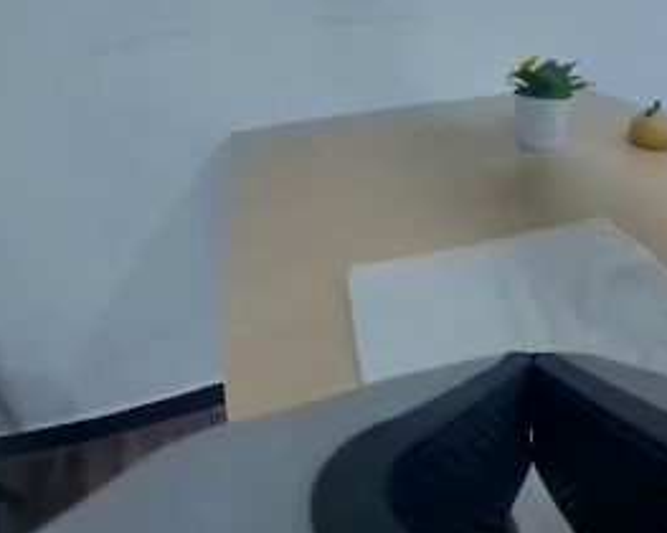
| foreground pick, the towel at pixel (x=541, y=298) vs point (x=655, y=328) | Point (x=655, y=328) |
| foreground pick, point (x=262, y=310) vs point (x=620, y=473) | Point (x=620, y=473) |
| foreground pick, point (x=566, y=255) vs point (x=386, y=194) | Point (x=566, y=255) |
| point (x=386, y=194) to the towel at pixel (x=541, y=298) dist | 271 mm |
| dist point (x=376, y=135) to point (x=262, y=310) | 462 mm |
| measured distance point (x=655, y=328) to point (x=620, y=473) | 252 mm |
